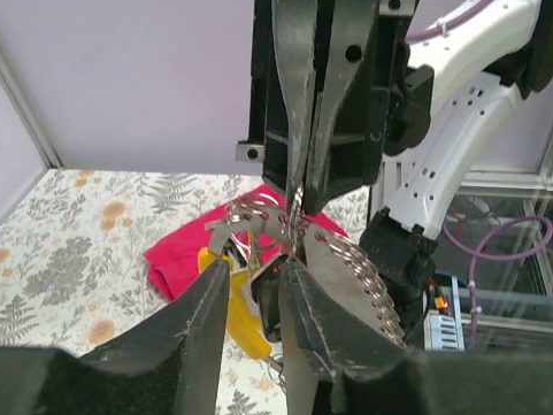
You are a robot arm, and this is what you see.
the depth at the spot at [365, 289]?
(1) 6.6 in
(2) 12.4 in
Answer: (1)
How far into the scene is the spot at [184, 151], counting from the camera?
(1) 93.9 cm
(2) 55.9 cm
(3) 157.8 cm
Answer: (1)
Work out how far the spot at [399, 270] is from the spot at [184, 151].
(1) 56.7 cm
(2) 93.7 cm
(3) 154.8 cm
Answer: (1)
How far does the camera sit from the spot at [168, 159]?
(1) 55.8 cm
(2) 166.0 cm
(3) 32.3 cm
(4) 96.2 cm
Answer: (4)
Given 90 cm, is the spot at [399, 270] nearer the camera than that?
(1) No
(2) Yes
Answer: (2)
